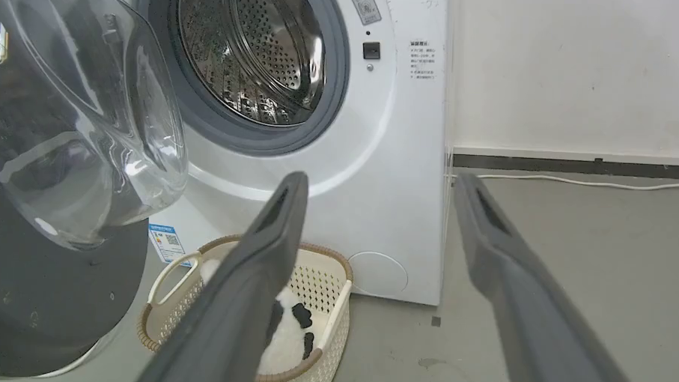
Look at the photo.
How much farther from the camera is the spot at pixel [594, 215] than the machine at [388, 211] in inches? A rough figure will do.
10 in
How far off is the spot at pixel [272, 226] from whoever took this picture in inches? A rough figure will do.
4 in
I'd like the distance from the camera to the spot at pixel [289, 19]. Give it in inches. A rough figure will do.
33 in
